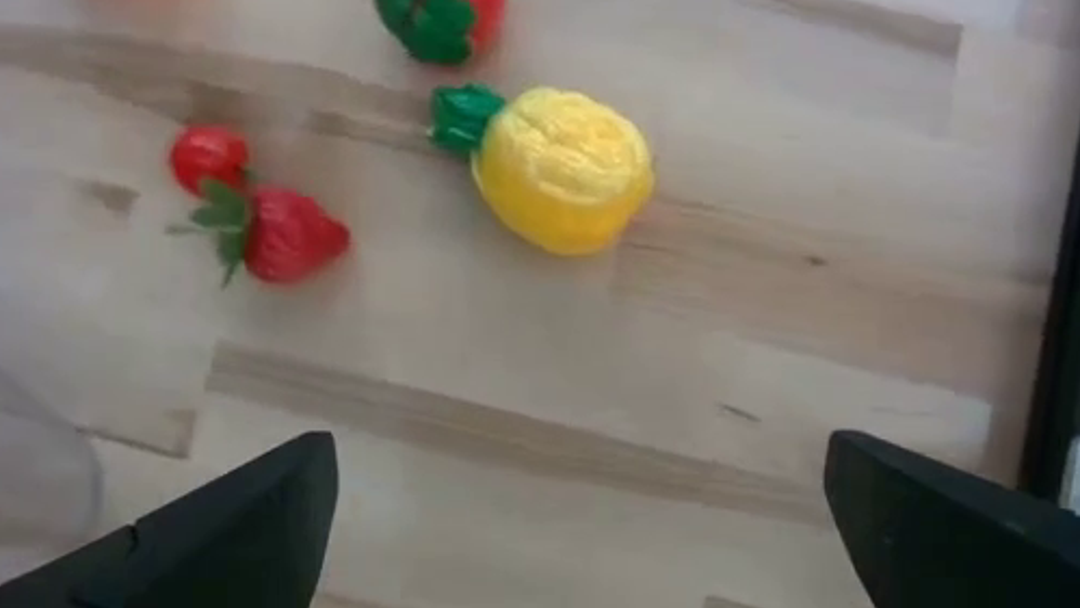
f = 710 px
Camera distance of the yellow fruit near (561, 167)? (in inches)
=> About 8.2 inches.
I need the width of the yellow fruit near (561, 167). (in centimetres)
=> About 5.1 centimetres.
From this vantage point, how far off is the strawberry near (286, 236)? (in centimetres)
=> About 22.3 centimetres.
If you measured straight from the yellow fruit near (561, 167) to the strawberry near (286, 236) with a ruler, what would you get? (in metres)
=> About 0.090 metres.
